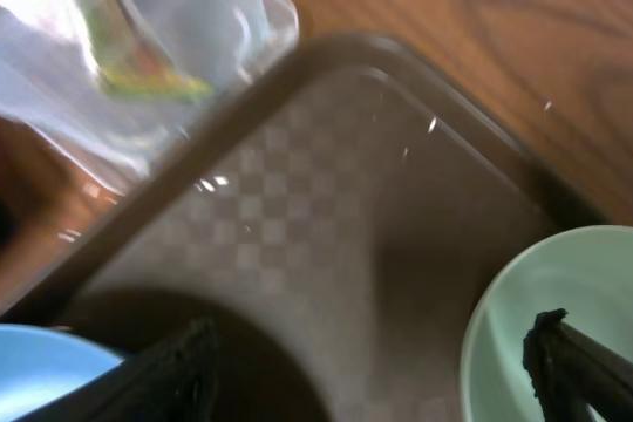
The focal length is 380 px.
After a 0.02 meters push forward along its pointing axis, is the end effector still shy of the blue plate near (x=49, y=361)?
Answer: yep
Should the hand be moved left or right to match up with the blue plate near (x=49, y=361)?
Answer: left
